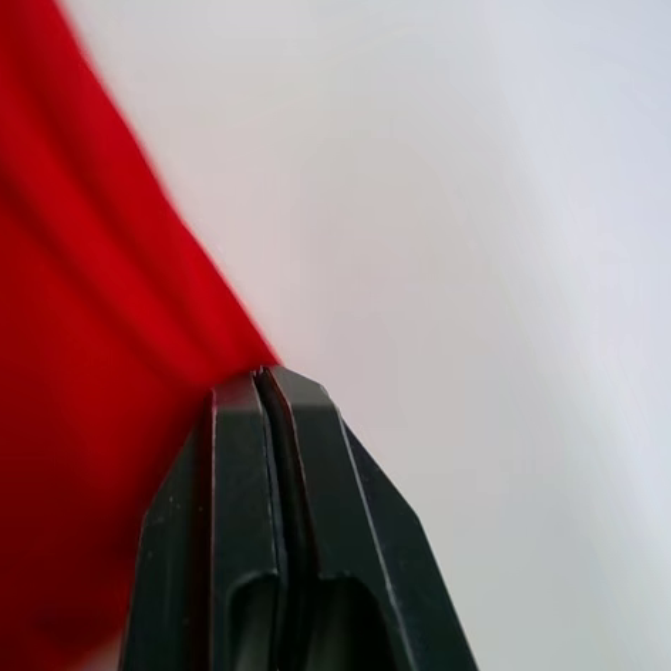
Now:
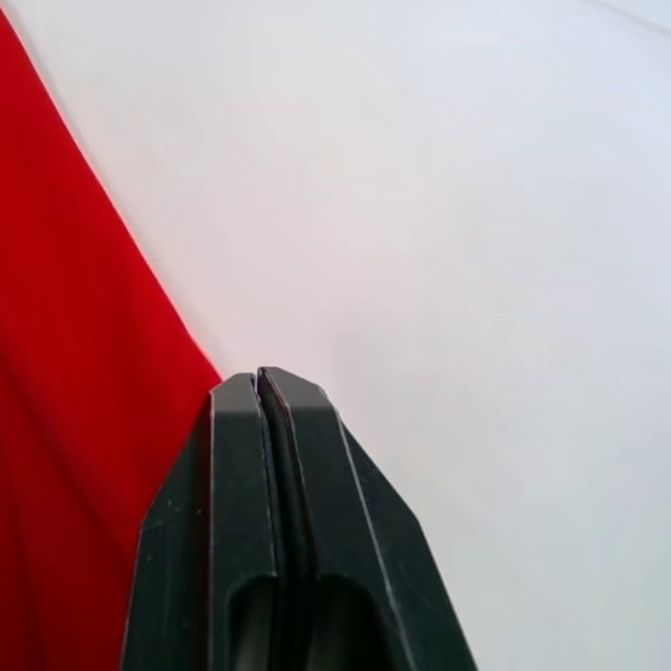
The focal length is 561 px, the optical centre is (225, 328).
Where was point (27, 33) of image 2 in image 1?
out of view
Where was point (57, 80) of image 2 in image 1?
out of view
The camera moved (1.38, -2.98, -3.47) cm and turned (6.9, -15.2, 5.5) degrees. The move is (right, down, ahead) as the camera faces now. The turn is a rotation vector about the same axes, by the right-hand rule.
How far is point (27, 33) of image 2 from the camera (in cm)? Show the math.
Same point in image 1: out of view, so can't triangulate
Depth by eye ≈ 22.1 cm
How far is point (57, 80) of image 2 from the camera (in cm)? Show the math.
Same point in image 1: out of view, so can't triangulate
Depth by eye ≈ 20.8 cm
